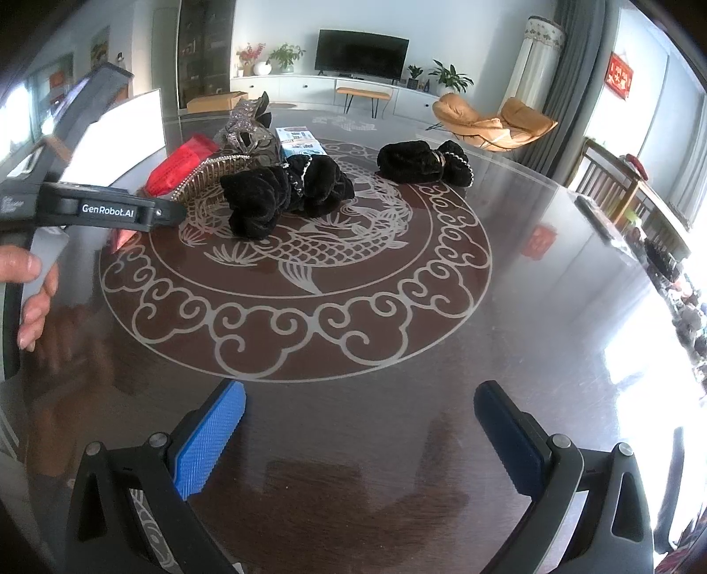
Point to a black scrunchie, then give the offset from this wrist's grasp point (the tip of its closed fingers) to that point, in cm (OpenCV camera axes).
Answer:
(283,194), offset (-5.5, -11.8, 5.7)

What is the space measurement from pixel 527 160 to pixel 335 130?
2701 millimetres

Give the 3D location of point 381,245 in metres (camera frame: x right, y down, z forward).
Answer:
(0.020, -0.046, 0.211)

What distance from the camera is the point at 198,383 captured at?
123 mm

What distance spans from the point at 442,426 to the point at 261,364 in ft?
0.33

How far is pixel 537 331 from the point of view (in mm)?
180

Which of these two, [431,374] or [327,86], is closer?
[431,374]

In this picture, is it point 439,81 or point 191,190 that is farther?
point 439,81

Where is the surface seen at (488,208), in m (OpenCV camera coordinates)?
(0.161, -0.117, 0.292)

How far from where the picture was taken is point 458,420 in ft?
0.43

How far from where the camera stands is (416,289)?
0.19 metres

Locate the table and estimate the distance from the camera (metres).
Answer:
[530, 287], 0.212 metres

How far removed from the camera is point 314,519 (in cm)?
9.3

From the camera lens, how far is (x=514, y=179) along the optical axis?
40.4 cm

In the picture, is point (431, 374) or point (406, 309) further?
point (406, 309)

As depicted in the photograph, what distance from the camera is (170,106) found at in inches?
85.86

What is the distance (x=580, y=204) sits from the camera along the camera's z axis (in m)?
0.45

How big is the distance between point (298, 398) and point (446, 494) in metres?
0.09

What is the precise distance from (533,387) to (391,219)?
18.1cm
